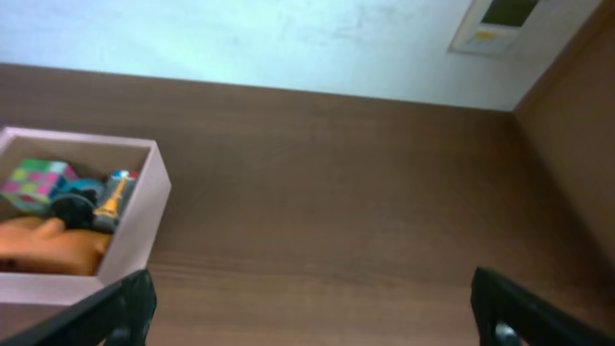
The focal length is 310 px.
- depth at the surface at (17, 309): 14.2 in
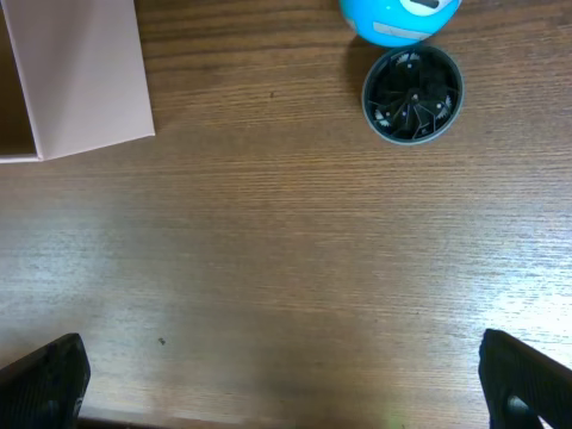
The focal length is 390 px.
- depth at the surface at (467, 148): 9.2 in
